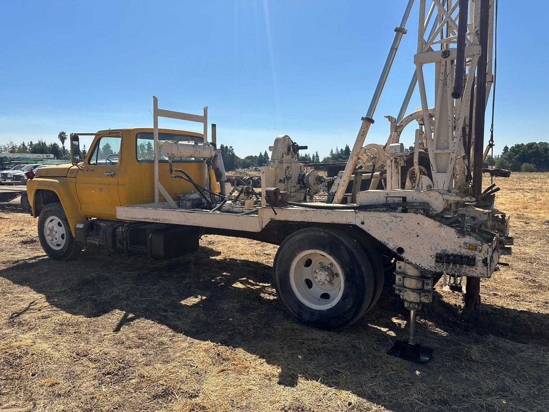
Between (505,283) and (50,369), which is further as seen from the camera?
(505,283)

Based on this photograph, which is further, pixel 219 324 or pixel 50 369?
pixel 219 324

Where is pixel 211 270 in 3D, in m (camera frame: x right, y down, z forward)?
(-1.07, 1.09, 6.54)

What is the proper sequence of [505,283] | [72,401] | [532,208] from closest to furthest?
[72,401]
[505,283]
[532,208]

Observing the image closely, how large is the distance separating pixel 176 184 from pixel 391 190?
4.18 metres

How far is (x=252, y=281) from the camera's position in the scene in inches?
235

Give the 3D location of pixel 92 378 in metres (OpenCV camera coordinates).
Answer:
(-1.53, 1.44, 3.23)

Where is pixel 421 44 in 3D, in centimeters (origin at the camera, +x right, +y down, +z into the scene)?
(186, -205, 490)

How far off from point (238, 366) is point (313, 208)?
5.92 ft

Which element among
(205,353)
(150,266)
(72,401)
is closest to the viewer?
(72,401)

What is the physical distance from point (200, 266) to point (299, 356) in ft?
11.7

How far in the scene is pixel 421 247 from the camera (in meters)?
3.48

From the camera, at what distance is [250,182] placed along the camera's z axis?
6.77 metres

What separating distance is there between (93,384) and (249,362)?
129cm

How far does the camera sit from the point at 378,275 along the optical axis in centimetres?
398

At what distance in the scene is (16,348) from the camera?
147 inches

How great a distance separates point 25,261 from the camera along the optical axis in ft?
23.4

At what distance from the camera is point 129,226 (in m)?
6.14

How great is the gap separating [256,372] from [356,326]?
1407mm

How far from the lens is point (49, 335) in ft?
13.2

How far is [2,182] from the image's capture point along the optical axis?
20.3 meters

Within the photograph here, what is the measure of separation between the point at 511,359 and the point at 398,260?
1277 mm
